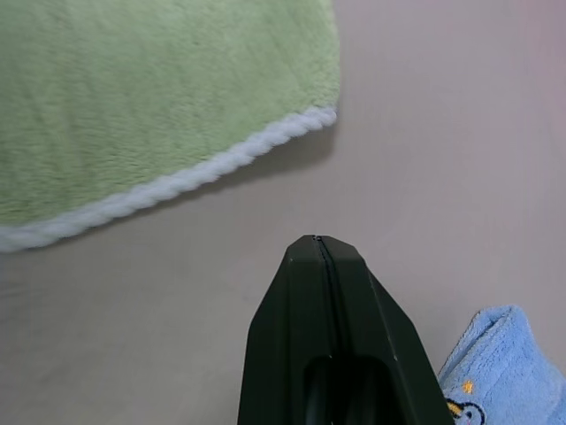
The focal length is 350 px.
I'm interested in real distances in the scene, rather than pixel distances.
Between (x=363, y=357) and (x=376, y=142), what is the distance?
5.62 inches

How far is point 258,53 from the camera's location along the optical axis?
146 millimetres

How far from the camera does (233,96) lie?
14.0 cm

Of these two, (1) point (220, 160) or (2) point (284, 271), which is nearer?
(2) point (284, 271)

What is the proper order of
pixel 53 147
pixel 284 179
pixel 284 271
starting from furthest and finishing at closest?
pixel 284 179
pixel 53 147
pixel 284 271

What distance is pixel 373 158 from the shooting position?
17.9 centimetres

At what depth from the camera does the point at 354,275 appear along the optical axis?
0.071 metres

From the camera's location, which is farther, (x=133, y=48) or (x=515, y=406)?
(x=515, y=406)

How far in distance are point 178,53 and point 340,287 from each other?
113 mm

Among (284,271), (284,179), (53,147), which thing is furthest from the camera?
(284,179)

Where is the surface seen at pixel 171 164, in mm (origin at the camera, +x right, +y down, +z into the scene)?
(-40, -18, 128)

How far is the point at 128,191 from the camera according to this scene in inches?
4.77

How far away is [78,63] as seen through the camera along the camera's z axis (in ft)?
0.387

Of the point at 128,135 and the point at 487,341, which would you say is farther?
the point at 487,341

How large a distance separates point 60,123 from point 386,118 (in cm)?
15.0

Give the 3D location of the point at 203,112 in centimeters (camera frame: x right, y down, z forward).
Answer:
(-2.9, -3.9, 13.5)

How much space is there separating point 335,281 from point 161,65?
10.8cm

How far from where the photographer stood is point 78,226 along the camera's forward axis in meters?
0.113

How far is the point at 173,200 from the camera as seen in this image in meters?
0.130

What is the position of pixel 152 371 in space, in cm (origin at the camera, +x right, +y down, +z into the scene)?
(-4.4, 5.5, 12.1)

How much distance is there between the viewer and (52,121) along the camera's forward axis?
112mm

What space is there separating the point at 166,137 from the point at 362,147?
0.316ft
